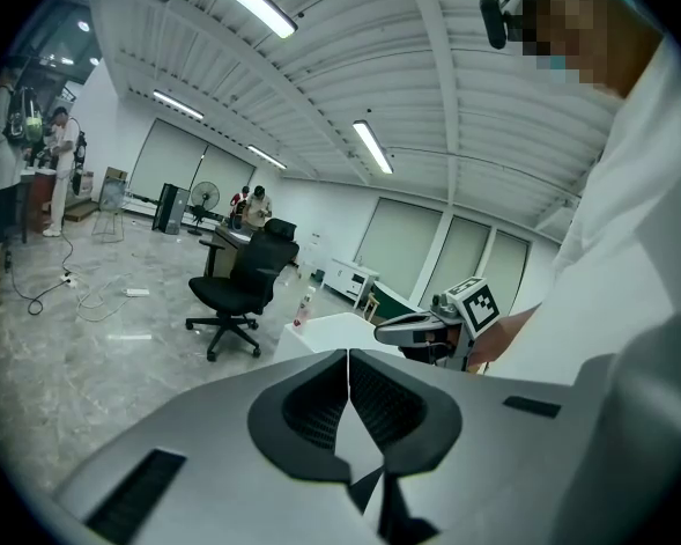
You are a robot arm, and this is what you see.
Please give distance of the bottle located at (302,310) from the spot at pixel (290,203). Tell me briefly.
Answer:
Around 5.34 meters, point to point.
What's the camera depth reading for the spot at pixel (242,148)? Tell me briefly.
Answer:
That's 4.36 meters.
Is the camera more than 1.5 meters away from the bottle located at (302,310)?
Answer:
Nope
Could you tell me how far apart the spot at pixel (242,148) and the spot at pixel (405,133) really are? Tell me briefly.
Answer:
Estimated: 4.99 meters.
